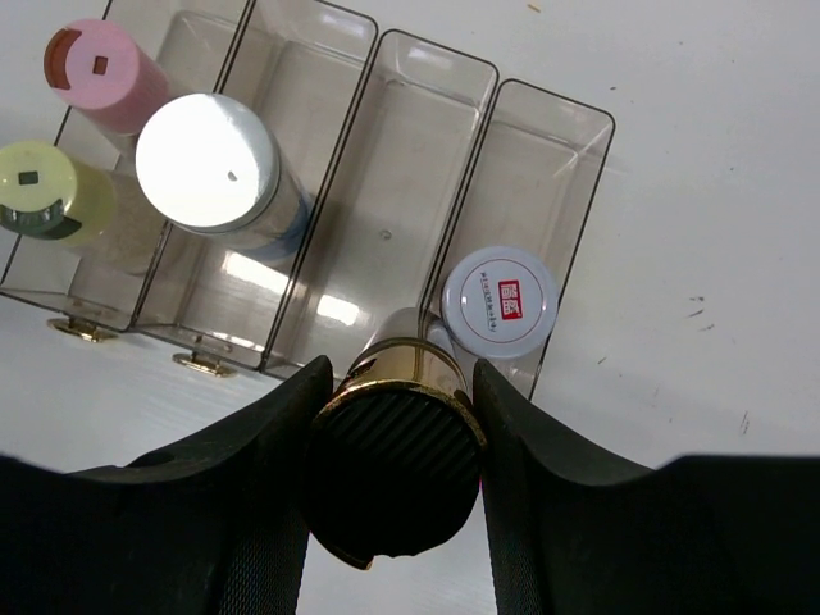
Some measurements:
the lavender-grey-capped jar at 501,303 - width:
60 millimeters
more remote of the lavender-grey-capped jar at 501,303 and the pale silvery-capped jar at 205,162:
the lavender-grey-capped jar
depth of the pink-capped jar at 106,65:
245 millimeters
the yellow-green-capped jar at 40,188 distance from viewpoint:
241 millimeters
3D distance between the yellow-green-capped jar at 40,188 and the pink-capped jar at 106,65:
68 millimeters
